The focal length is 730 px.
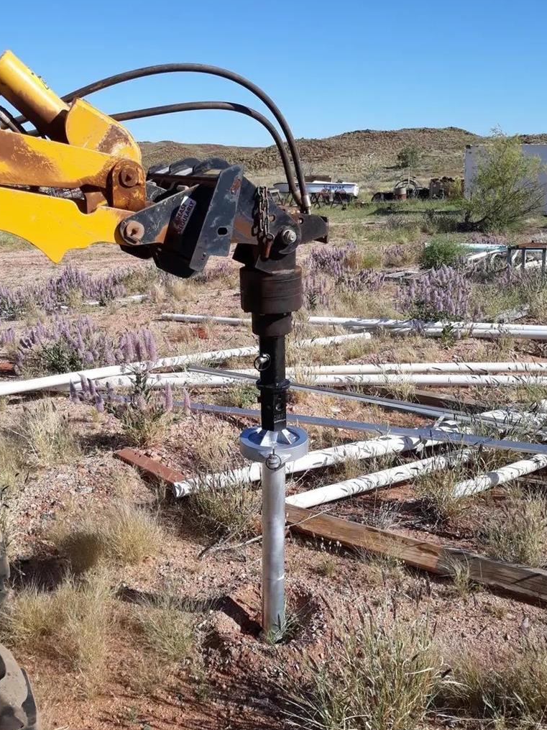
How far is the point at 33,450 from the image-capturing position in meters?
4.95

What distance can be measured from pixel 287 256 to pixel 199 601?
1781 mm

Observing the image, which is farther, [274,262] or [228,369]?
[228,369]

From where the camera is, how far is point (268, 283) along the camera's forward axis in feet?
8.33

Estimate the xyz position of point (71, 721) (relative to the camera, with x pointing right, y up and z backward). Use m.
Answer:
(-0.78, -1.38, -2.82)

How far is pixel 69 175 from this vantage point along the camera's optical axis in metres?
2.17

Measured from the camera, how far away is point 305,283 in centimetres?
1112

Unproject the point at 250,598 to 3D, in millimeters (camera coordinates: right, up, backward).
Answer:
(-108, -1101, -3439)

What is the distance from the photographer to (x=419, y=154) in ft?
207

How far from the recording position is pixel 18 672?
7.21 feet

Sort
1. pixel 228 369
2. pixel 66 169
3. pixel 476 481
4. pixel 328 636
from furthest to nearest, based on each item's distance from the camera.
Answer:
pixel 228 369
pixel 476 481
pixel 328 636
pixel 66 169

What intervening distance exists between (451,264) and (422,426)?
7904 mm

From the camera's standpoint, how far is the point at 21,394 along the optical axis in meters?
6.47

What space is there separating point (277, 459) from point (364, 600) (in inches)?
40.3

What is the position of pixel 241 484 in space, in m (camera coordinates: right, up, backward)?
(-0.18, -0.68, -4.18)

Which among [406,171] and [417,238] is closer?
[417,238]

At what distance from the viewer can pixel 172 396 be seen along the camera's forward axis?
18.6ft

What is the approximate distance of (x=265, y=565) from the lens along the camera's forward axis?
117 inches

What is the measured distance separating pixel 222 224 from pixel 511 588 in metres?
2.18

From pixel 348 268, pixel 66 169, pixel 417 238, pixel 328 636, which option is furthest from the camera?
pixel 417 238

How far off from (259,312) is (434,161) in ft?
211

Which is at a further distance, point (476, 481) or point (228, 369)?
point (228, 369)

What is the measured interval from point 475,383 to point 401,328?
83.4 inches
